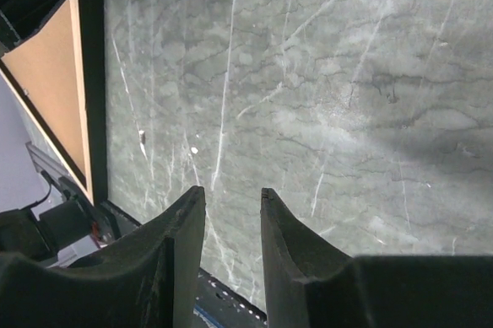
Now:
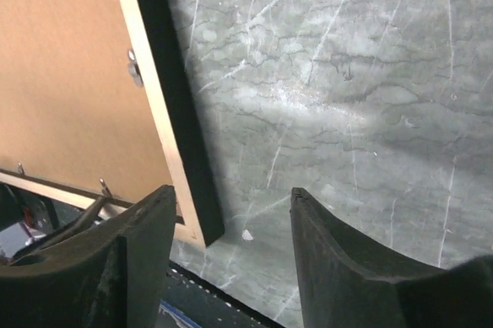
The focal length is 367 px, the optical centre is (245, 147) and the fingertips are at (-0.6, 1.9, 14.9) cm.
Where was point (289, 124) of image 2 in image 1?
[331, 150]
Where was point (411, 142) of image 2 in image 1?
[472, 173]
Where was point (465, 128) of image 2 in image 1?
out of view
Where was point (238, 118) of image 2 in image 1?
[278, 143]
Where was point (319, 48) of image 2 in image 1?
[359, 68]
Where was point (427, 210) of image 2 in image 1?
out of view
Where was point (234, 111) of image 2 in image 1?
[274, 136]
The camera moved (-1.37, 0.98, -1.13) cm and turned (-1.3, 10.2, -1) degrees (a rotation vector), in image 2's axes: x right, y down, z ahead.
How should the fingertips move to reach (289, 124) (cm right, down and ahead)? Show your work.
Match in image 1: (331, 150)
Lens distortion: small
Without the rotation = (331, 150) rotated by (1.3, -10.2, 1) degrees = (264, 143)
Disparity in x = 264 − 289 = -25 px
Pixels from centre = 264 − 245 = 19 px
Depth = (focal length × move right − pixels from centre × move ahead) / disparity = (367 × (-1.37) − 19 × (-1.13)) / (-25) = (-502.79 − (-21.47)) / (-25) = -481.32 / (-25) = 19.3 cm
Right of the camera = (x − centre x) × depth / focal length = (289 − 245) × 19.3 / 367 = 2.3 cm
Down from the camera = (y − centre y) × depth / focal length = (124 − 147) × 19.3 / 367 = -1.2 cm
Offset = (right, down, depth) − fingertips = (2.3, -1.2, 19.3) − (-0.6, 1.9, 14.9) = (2.9, -3.1, 4.4) cm
If I closed now, would that point be between the fingertips? no
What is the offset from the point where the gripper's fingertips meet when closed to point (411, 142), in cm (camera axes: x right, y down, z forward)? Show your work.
Match in image 1: (472, 173)
Lens distortion: small
Without the rotation = (472, 173) rotated by (1.3, -10.2, 1) degrees = (389, 166)
Disparity in y = 166 − 142 = 24 px
Pixels from centre = 166 − 147 = 19 px
Depth = (focal length × move down − pixels from centre × move ahead) / disparity = (367 × 0.98 − 19 × (-1.13)) / 24 = (359.66 − (-21.47)) / 24 = 381.13 / 24 = 15.9 cm
Right of the camera = (x − centre x) × depth / focal length = (411 − 245) × 15.9 / 367 = 7.2 cm
Down from the camera = (y − centre y) × depth / focal length = (142 − 147) × 15.9 / 367 = -0.2 cm
Offset = (right, down, depth) − fingertips = (7.2, -0.2, 15.9) − (-0.6, 1.9, 14.9) = (7.8, -2.1, 1.0) cm
If I closed now, would that point be between the fingertips? no
